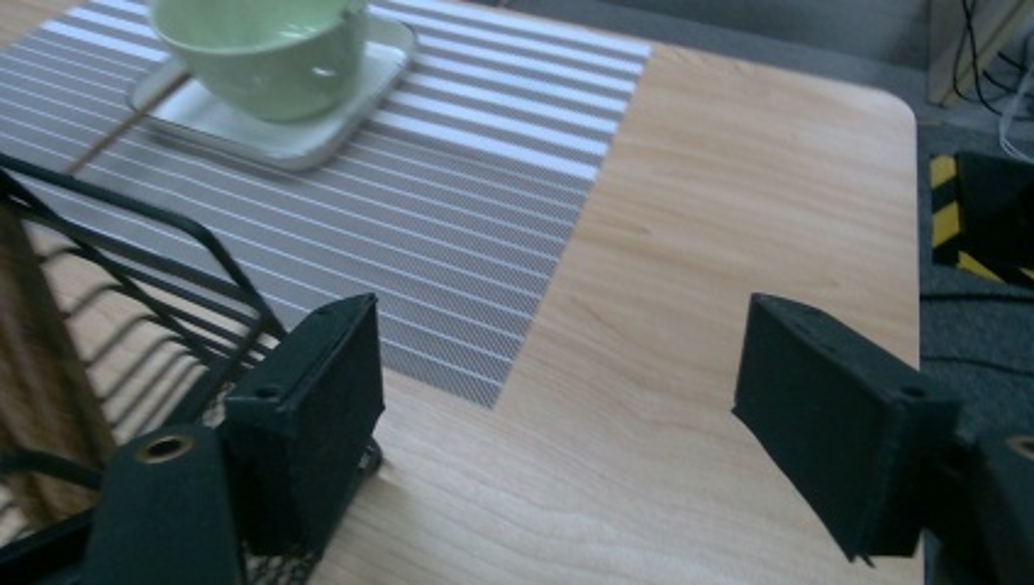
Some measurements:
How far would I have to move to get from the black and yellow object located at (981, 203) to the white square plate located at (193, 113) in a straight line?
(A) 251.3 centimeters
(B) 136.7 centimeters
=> B
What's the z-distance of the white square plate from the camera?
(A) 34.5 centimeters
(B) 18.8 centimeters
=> A
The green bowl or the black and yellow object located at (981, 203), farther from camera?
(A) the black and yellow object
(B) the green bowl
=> A
